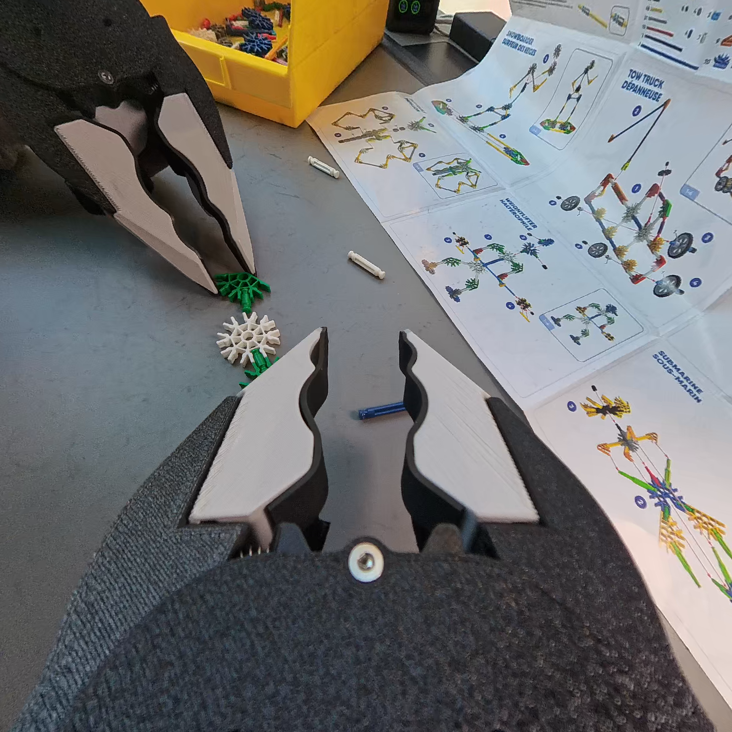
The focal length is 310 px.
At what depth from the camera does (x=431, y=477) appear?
0.231 feet

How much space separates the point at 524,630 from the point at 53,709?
0.211 feet

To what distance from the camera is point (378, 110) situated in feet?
1.121

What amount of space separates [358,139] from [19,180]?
28.8 centimetres

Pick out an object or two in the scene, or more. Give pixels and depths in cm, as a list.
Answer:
- blue rod [380,410]: 18.2 cm
- picture instruction sheet [554,237]: 27.6 cm
- yellow bin [297,79]: 27.5 cm

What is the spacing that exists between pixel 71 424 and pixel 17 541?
5.5 centimetres

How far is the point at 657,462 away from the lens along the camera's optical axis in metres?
0.190

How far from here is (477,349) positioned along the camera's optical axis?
0.215m

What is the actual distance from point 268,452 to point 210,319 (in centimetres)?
15.9

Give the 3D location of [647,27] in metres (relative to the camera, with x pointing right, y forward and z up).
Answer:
(0.206, 0.225, 0.248)

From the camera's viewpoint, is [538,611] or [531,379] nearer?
[538,611]

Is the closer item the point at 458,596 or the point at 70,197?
the point at 458,596

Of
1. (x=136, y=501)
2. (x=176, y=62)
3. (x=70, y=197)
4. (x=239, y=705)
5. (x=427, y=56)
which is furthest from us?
(x=427, y=56)

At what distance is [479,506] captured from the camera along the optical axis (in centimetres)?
6.5

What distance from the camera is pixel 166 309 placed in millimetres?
204

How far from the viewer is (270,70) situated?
26.3 cm

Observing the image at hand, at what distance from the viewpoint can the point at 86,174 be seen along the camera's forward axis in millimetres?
158

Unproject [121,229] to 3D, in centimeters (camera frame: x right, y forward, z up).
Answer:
(-18.3, 23.0, 10.2)
